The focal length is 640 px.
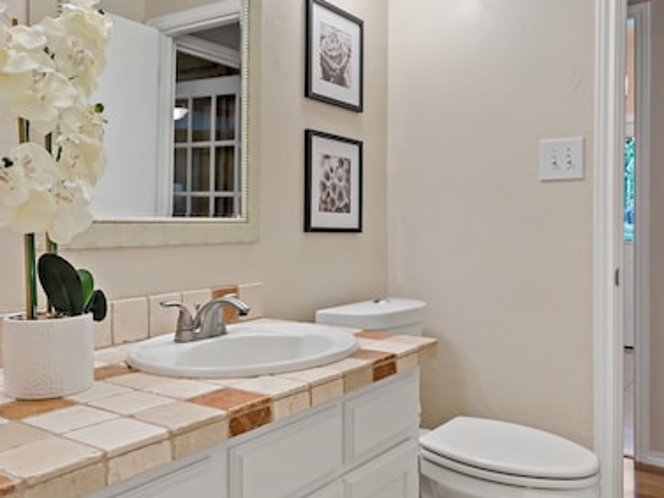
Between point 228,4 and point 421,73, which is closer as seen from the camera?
point 228,4

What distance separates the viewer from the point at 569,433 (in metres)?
2.06

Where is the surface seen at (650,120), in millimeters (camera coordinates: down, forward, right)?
(-579, 2895, 1429)

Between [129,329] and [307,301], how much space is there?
2.29 feet

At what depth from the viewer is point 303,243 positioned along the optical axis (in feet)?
6.54

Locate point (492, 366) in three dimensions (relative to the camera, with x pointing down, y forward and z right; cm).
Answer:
(40, 222, 55)

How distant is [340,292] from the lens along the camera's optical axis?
7.11 ft

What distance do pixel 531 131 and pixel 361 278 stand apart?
762mm

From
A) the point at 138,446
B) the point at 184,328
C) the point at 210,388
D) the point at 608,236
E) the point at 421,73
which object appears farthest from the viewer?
the point at 421,73

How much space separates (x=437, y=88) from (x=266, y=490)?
165cm

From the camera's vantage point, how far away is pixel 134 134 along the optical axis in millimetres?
1443

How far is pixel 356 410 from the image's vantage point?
4.19ft

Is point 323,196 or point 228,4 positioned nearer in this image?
point 228,4

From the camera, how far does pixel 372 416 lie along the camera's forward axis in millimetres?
1331

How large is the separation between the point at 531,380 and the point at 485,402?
186 mm

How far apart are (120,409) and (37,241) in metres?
0.50

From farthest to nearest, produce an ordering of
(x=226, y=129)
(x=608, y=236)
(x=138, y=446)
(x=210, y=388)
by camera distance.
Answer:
(x=608, y=236) → (x=226, y=129) → (x=210, y=388) → (x=138, y=446)

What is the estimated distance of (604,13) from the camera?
6.41 feet

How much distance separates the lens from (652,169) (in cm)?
291

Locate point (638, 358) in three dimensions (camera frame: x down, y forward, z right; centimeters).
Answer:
(49, 295, 138)

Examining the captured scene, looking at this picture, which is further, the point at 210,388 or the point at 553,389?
the point at 553,389

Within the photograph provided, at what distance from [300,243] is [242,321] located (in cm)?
37

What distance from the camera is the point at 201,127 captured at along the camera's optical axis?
160 cm
